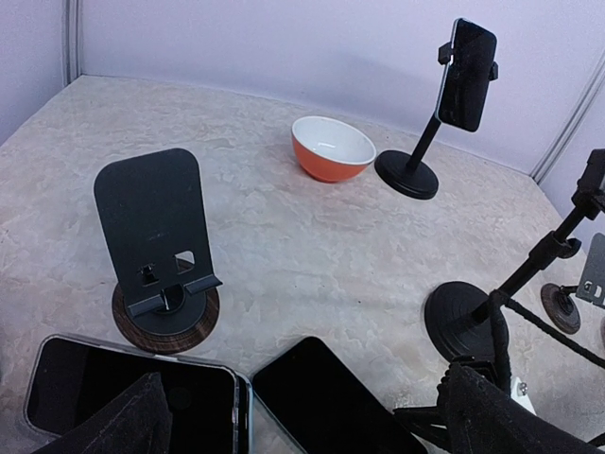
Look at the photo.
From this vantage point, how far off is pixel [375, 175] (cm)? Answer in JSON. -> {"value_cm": 50.2}
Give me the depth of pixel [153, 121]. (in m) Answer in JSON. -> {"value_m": 0.453}
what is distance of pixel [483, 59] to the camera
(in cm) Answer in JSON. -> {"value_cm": 35.3}
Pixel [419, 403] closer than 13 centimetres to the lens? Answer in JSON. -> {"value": false}
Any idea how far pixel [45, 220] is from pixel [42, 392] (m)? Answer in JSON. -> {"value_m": 0.194}
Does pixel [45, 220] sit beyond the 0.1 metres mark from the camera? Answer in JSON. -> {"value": true}
